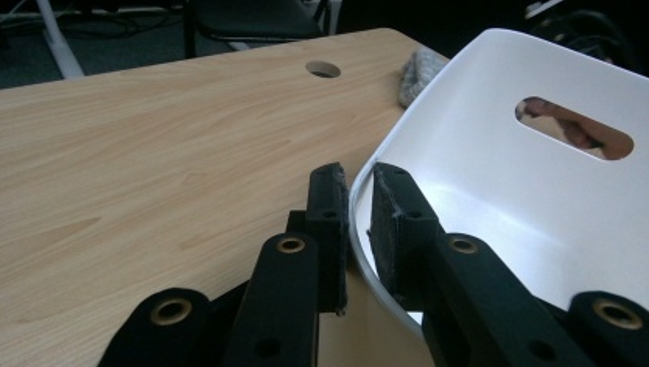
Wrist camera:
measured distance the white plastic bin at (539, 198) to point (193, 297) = 29.8 centimeters
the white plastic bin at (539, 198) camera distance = 27.9 centimeters
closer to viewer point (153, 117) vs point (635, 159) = Point (635, 159)
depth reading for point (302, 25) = 100.6 centimeters
